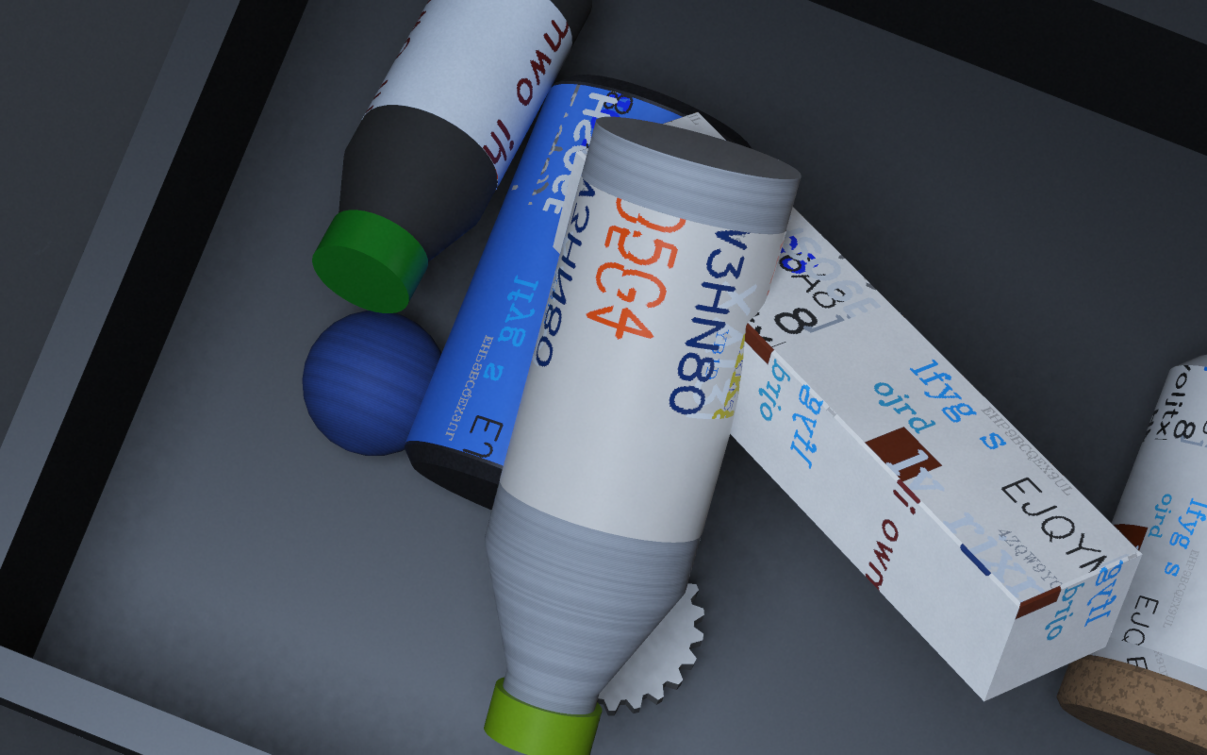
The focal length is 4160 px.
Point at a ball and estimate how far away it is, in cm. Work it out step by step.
Location: (369, 380)
Edges: (339, 445), (390, 313)
Size in pixels = sqrt((390 - 339)**2 + (445 - 313)**2) = 142 px
Actual size ~ 4.1 cm
Depth = focal length * actual size / size in pixels = 4160 * 4.1 / 142 = 120.1 cm
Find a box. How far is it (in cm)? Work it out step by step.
Location: (917, 472)
Edges: (752, 318), (1089, 653)
Size in pixels = sqrt((1089 - 752)**2 + (653 - 318)**2) = 475 px
Actual size ~ 12.4 cm
Depth = focal length * actual size / size in pixels = 4160 * 12.4 / 475 = 108.6 cm
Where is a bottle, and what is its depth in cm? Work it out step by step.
Location: (440, 140)
Edges: (374, 98), (505, 170)
Size in pixels = sqrt((505 - 374)**2 + (170 - 98)**2) = 149 px
Actual size ~ 4.3 cm
Depth = focal length * actual size / size in pixels = 4160 * 4.3 / 149 = 120.1 cm
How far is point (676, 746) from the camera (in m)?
1.228
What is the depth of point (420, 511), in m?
1.237
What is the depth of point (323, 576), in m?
1.234
